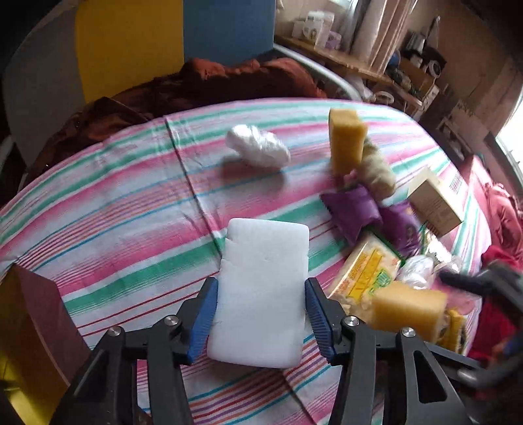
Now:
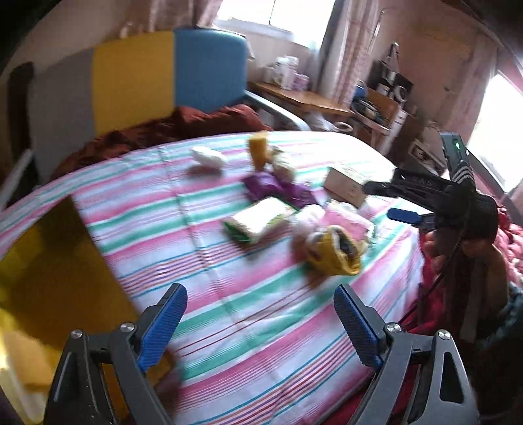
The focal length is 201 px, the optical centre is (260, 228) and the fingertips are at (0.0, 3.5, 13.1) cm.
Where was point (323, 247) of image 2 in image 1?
[443, 345]
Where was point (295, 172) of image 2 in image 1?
[393, 186]
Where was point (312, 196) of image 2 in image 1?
[416, 234]
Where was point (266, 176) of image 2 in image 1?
[364, 196]
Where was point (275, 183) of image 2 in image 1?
[376, 212]
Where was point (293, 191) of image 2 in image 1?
[397, 225]
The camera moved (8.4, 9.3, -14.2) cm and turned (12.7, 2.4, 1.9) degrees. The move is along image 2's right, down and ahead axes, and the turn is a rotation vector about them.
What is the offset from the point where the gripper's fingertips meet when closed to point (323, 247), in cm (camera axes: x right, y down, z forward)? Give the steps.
In image 1: (443, 345)
Lens distortion: too large to triangulate
Depth by eye ≈ 22.2 cm
Right of the camera ≈ 7.3 cm
Down from the camera ≈ 2.2 cm
Offset = (right, down, depth) − fingertips = (7.3, 2.2, 22.2) − (0.0, 3.5, 13.1) = (7.3, -1.3, 9.1) cm
Between the fingers? no
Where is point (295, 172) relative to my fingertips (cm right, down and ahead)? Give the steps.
In image 1: (393, 186)
Lens distortion: too large to triangulate
Depth by eye ≈ 35.1 cm
Right of the camera ≈ 6.4 cm
Down from the camera ≈ -10.3 cm
Offset = (right, down, depth) − fingertips = (6.4, -10.3, 35.1) − (0.0, 3.5, 13.1) = (6.4, -13.8, 22.0) cm
Between the fingers? no
